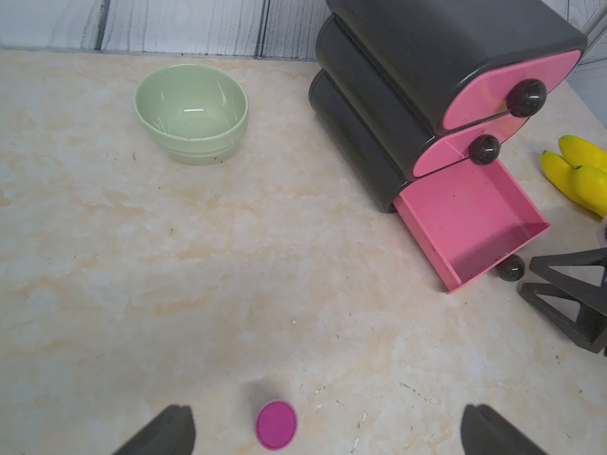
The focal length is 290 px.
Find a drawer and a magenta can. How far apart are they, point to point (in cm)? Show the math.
Drawer: pixel (411, 62), depth ~ 24.6 cm
Magenta can: pixel (276, 425), depth ~ 21.8 cm
Difference across the image ~ 29.2 cm
Depth difference = 24.6 - 21.8 = 2.8 cm
Distance = sqrt(difference across the image**2 + depth difference**2) = sqrt(29.2**2 + 2.8**2) = 29.3 cm
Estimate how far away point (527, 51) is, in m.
0.231
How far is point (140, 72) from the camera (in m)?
0.385
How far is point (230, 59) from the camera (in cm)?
43.3
